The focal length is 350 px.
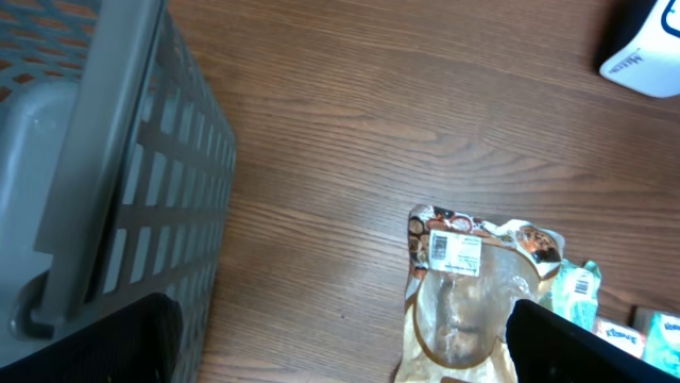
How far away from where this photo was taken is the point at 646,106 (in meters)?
0.39

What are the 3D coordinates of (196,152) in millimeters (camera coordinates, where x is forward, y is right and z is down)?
(219, -93, -25)

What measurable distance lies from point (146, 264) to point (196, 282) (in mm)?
114

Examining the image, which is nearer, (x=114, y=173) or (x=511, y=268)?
(x=114, y=173)

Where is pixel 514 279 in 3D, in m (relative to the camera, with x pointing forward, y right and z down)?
(0.323, 0.163, 0.081)

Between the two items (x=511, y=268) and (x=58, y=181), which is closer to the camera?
(x=58, y=181)

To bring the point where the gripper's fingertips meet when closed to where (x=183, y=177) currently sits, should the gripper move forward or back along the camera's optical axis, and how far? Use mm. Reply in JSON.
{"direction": "forward", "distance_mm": 107}

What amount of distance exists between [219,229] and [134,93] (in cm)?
24.2

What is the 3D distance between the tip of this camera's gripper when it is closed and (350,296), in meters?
0.29

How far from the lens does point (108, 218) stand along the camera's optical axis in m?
0.10

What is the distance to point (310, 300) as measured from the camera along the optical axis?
370 millimetres

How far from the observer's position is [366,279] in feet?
1.22

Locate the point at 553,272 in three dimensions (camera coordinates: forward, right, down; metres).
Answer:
(0.326, 0.201, 0.076)

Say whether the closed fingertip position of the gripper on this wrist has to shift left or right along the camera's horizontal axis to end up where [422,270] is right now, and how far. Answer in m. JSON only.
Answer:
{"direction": "right", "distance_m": 0.085}

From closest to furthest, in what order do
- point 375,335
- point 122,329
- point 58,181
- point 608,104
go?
point 122,329
point 58,181
point 375,335
point 608,104

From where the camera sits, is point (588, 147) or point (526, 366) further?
point (588, 147)

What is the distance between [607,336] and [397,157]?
0.28 meters

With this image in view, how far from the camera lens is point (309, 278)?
1.219 ft

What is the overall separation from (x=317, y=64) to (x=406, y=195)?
17.9 centimetres

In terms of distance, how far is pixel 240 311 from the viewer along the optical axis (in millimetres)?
368

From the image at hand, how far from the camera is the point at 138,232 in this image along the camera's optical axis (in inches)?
5.86

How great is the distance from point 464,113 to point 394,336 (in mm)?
258

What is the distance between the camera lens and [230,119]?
386mm

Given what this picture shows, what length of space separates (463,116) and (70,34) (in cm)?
36.5

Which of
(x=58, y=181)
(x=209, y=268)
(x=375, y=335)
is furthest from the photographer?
(x=375, y=335)

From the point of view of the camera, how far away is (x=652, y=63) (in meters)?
0.35

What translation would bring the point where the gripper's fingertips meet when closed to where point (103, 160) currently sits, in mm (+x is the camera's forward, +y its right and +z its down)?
(3, -67, -43)
